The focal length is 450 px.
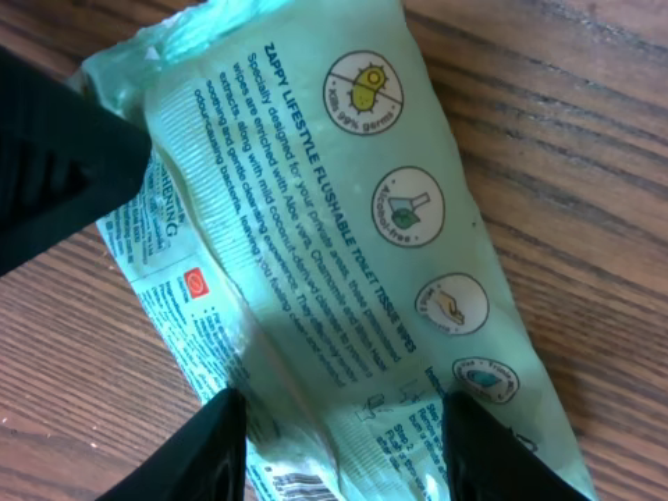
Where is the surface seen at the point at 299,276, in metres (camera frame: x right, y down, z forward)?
(-0.006, 0.004, 0.078)

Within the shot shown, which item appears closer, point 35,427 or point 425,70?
point 425,70

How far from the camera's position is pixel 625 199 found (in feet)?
0.28

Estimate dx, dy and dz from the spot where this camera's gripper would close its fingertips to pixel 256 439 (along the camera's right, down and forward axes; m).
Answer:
(-0.021, 0.005, 0.000)

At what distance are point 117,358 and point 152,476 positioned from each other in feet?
0.26

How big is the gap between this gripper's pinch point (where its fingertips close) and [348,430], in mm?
5

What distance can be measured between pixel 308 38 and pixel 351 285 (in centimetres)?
4.0

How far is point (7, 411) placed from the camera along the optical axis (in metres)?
0.15

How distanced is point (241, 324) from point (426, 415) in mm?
40

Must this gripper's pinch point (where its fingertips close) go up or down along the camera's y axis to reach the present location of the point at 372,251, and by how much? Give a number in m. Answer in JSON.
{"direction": "up", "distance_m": 0.034}

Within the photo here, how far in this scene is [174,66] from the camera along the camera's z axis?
0.265ft

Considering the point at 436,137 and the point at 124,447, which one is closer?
the point at 436,137

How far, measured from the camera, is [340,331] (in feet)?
0.27

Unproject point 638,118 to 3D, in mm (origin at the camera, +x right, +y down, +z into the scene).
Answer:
(58, -25, 82)

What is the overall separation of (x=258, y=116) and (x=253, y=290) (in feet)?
0.10

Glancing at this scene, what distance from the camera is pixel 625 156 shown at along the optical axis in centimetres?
8.4

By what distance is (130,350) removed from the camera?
0.13 m

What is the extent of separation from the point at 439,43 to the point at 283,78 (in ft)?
0.12

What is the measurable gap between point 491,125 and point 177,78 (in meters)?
0.06

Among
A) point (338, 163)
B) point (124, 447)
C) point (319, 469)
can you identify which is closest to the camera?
point (338, 163)

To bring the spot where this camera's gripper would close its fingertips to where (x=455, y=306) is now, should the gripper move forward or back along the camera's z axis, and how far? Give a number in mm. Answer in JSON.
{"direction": "back", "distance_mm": 18}

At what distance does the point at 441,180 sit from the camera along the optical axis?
0.07 m

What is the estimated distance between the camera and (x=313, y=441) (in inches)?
3.59

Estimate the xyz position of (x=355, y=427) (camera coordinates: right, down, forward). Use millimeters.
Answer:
(4, 35, 90)

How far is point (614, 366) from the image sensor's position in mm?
97

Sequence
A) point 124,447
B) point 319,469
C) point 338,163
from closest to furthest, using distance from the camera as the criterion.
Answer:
1. point 338,163
2. point 319,469
3. point 124,447
